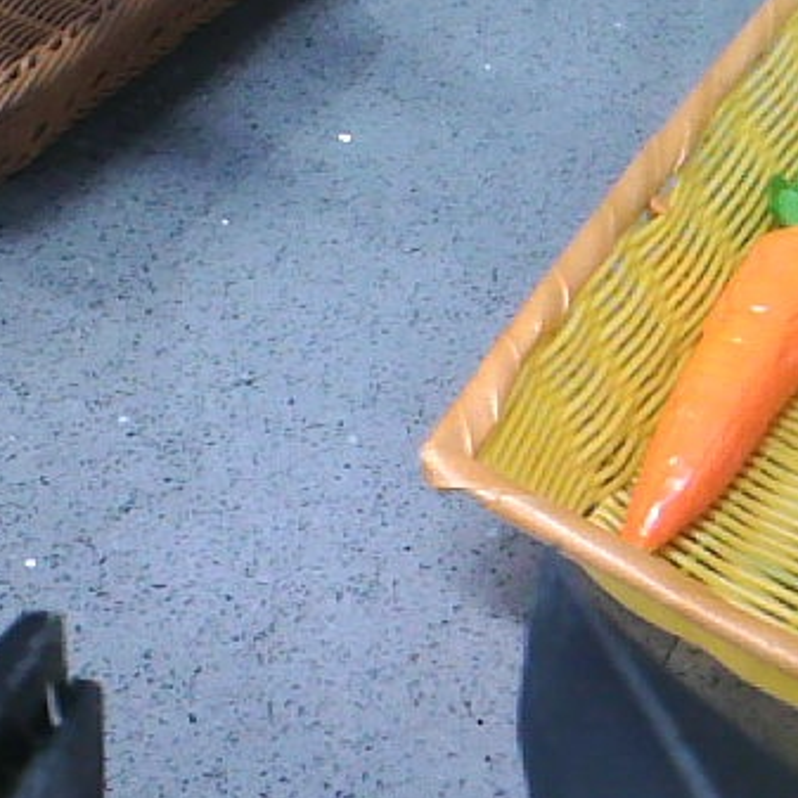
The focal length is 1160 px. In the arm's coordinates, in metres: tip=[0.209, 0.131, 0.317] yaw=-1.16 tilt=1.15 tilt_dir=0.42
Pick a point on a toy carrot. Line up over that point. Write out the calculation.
Toy carrot: pixel (777, 313)
Going straight down, the gripper lands: below the image
Offset right in the image ≈ 0.148 m
Offset up in the image ≈ 0.214 m
Image right, in the arm's axes = (cos(yaw), sin(yaw)) = (cos(-1.16), sin(-1.16)) = (0.399, -0.917)
Image up, in the arm's axes = (-sin(yaw), cos(yaw)) = (0.917, 0.399)
Move = offset right · image right + offset up · image up = 0.148 · (0.399, -0.917) + 0.214 · (0.917, 0.399) = (0.255, -0.050) m
Goal = tip + move = (0.209, 0.131) + (0.255, -0.050) = (0.464, 0.081) m
Distance to move = √(0.255² + (-0.050)²) = 0.260 m
Lined up before the move (within 0.02 m)? 0.260 ≥ 0.02, so no
